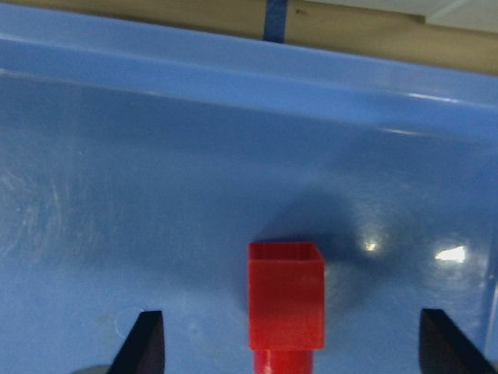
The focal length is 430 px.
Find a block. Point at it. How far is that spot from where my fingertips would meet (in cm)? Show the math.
Where the fingertips would meet: at (293, 317), depth ≈ 16.0 cm
Block: at (283, 305), depth ≈ 17.2 cm
Ahead = object depth - fingertip depth = 17.2 - 16.0 = 1.2 cm
Right of the fingertips ≈ -0.3 cm
Down from the fingertips ≈ -0.1 cm
Total distance = √(ahead² + right² + down²) = √(1.2² + (-0.3)² + (-0.1)²) = 1.2 cm
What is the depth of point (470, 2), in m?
0.17
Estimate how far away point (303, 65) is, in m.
0.17
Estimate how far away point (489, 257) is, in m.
0.21
